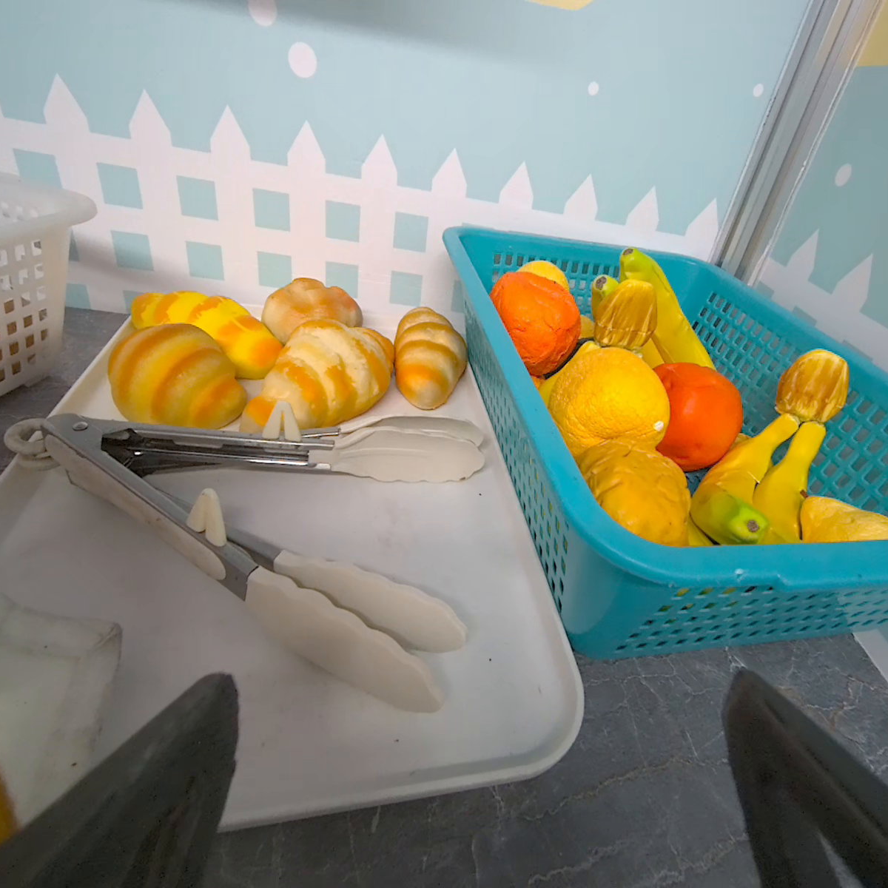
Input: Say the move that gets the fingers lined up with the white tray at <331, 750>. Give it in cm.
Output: Left 5 cm, then down 10 cm.
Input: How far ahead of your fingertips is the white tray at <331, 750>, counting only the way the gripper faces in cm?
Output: About 6 cm.
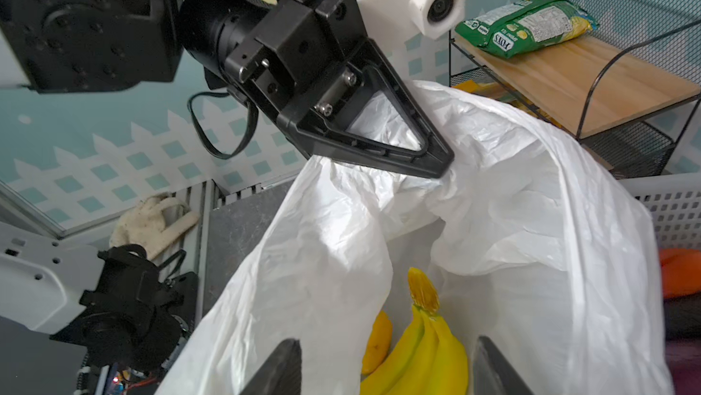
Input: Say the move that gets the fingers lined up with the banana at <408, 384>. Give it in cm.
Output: Right 2 cm, then down 17 cm.
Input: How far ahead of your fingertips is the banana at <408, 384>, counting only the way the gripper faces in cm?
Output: About 10 cm.
